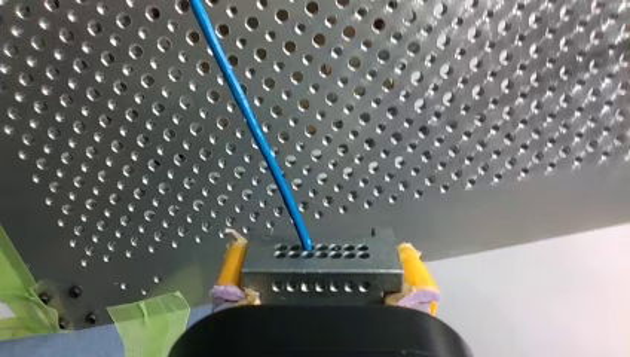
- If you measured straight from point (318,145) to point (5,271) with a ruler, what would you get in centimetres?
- A straight line from point (318,145) to point (5,271) would be 29cm long.
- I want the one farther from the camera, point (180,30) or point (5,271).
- Given point (180,30) and point (5,271), the farther one from the lens is point (5,271).
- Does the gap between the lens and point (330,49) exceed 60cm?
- no
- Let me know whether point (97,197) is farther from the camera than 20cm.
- yes
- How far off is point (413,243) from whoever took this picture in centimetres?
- Along the camera's viewing axis, point (413,243) is 37cm out.
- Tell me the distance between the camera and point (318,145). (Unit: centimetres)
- From where the picture was taken, point (318,145) is about 33cm away.
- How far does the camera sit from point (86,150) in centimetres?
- Judging by eye, point (86,150) is 33cm from the camera.
